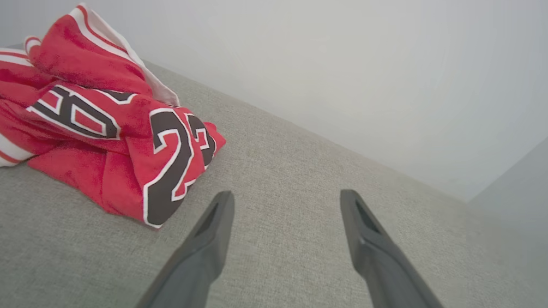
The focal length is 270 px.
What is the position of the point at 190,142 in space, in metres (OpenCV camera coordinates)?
(-0.064, -0.009, 0.210)

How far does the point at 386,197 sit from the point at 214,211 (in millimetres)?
317

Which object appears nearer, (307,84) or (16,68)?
(16,68)

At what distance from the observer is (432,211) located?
14.79 inches

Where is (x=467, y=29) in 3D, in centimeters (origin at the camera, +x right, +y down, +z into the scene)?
(36.7, -23.8, 47.9)

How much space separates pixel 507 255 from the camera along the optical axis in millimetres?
369

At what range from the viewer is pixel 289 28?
20.43 inches

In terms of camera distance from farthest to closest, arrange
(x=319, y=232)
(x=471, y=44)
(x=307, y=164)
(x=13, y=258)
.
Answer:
(x=471, y=44) → (x=307, y=164) → (x=319, y=232) → (x=13, y=258)

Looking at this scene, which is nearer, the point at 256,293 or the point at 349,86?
the point at 256,293

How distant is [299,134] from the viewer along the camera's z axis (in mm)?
399

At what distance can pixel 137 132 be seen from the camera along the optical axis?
0.189 m

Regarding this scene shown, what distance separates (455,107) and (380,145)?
184mm

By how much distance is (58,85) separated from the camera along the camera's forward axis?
0.595 ft

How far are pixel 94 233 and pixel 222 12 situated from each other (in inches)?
18.10

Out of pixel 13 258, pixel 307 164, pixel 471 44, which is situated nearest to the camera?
pixel 13 258

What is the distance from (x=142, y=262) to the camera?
18.6 centimetres

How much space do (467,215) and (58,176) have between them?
529 millimetres

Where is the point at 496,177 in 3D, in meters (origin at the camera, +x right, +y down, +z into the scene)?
(0.597, 0.063, 0.673)

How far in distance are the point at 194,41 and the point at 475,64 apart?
1.889ft

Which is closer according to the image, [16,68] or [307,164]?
[16,68]

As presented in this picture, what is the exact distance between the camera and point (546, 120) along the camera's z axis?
566mm

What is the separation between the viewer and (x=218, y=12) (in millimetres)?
515

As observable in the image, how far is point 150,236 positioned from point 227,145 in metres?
0.135
